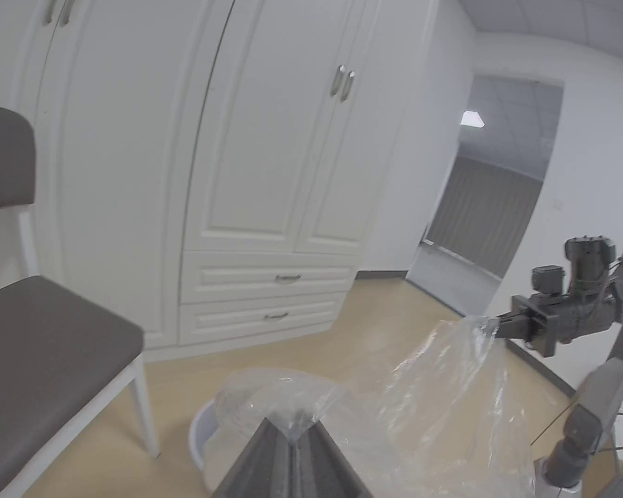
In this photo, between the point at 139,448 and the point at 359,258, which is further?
the point at 359,258

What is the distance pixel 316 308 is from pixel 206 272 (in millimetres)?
572

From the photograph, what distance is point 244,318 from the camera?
0.87 metres

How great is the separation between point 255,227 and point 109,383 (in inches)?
23.19

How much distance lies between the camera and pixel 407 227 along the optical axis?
7.716 feet

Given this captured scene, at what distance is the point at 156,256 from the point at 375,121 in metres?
0.89

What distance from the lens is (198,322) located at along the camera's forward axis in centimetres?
75.8

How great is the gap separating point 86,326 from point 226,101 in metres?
0.60

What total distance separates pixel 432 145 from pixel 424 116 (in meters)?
0.32

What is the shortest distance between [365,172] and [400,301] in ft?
4.65

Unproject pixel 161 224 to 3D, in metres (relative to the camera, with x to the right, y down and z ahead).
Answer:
(-0.399, -0.078, 0.579)

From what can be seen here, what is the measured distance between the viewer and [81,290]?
0.48 meters

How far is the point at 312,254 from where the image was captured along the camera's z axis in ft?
3.11

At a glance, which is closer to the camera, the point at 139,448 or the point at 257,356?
the point at 139,448

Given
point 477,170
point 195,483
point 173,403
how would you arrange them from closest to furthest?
point 195,483
point 173,403
point 477,170

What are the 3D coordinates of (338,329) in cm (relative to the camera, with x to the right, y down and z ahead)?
(15.4, 44.7, 130.5)

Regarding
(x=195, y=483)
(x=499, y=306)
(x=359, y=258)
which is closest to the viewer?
(x=195, y=483)

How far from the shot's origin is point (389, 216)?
6.902ft

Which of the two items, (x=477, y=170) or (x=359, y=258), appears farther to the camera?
(x=477, y=170)

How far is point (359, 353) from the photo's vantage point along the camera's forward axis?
1145mm

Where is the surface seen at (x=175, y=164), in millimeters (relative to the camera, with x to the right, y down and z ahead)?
(-336, -225, 549)

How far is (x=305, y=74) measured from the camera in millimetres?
654

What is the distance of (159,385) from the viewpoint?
2.057ft
